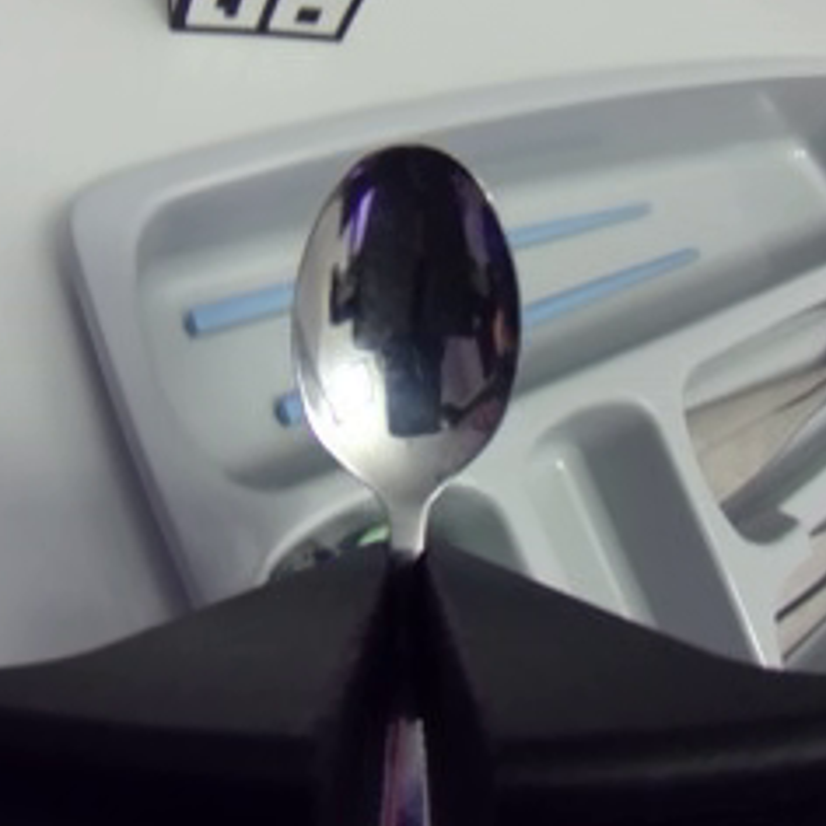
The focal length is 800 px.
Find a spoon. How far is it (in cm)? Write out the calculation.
Pixel: (404, 288)
Edges: (295, 353), (516, 353)
Apparent size = 516 - 295 = 221 px
Physical size ≈ 2.8 cm
Distance from the camera = focal length * physical size / apparent size = 800 * 2.8 / 221 = 10.1 cm
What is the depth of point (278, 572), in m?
0.16
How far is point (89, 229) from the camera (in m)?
0.17
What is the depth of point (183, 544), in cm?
15.3
